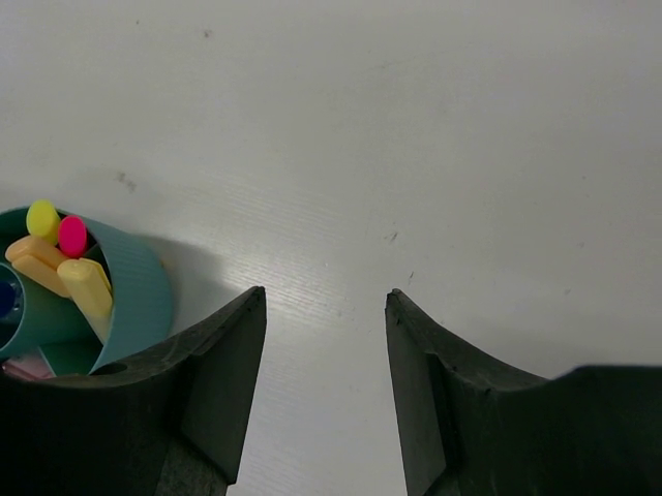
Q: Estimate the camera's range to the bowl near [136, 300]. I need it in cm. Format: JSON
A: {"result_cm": 29.1}
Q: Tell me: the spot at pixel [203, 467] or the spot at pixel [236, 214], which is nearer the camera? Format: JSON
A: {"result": "spot at pixel [203, 467]"}
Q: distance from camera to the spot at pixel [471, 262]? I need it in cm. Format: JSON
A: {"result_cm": 33.1}
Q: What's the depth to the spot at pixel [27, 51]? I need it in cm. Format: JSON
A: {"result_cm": 43.3}
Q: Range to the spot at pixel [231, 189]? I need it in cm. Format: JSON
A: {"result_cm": 37.2}
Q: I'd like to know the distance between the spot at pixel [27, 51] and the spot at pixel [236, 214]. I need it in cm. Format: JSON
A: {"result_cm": 31.0}
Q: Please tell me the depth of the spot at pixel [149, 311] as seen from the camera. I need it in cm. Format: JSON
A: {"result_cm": 31.0}
